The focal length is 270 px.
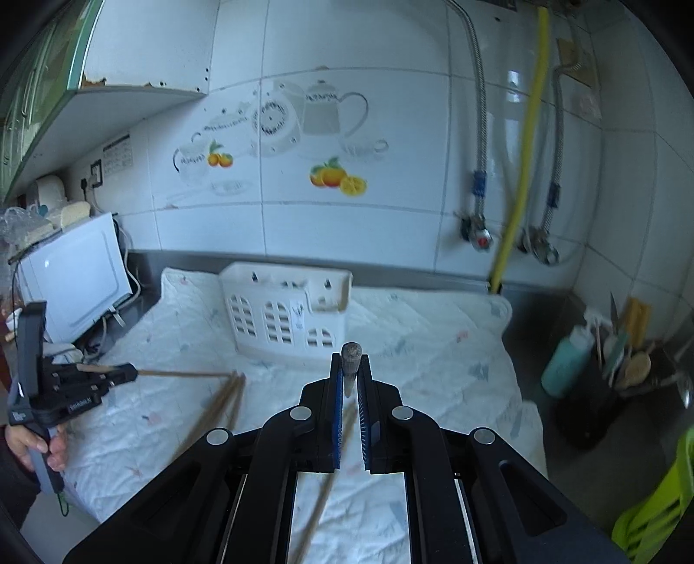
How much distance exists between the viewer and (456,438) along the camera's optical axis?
6.9 centimetres

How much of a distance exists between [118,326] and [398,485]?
0.668 metres

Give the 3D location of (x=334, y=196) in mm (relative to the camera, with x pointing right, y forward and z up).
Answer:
(-21, 444, 172)

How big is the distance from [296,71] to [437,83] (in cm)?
24.2

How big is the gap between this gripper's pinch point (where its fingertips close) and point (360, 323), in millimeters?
379

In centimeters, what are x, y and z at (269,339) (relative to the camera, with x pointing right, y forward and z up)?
(-11.8, 39.5, -6.9)

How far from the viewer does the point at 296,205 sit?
18.30 inches

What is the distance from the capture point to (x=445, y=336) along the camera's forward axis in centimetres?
47.4

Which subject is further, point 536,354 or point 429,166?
point 536,354

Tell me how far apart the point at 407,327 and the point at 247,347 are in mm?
289

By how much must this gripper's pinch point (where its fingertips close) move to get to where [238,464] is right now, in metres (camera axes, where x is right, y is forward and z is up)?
(-0.033, -0.067, -0.013)

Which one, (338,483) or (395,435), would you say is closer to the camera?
(395,435)

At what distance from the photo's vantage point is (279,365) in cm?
41.1

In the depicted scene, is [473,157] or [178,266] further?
[178,266]

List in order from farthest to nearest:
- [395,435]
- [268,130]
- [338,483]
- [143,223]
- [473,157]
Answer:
[143,223], [268,130], [473,157], [338,483], [395,435]

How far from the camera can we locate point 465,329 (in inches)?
18.61

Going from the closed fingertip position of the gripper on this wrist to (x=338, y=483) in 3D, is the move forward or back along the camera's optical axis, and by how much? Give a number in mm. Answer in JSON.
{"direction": "forward", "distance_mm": 115}

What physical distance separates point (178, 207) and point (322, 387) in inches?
23.93

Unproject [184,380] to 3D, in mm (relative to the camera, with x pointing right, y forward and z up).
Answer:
(-261, 358, -138)

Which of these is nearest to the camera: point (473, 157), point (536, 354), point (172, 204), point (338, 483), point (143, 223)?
point (338, 483)

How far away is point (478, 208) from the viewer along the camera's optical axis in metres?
0.372

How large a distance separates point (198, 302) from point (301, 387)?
13.76 inches

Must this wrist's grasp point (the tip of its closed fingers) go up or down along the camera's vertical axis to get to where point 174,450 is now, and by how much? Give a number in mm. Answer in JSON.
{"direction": "down", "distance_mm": 165}

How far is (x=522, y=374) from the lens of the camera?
39.1 cm

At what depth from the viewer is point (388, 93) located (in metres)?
0.339

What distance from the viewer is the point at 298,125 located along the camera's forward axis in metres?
0.389

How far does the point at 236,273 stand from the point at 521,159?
49.3 centimetres
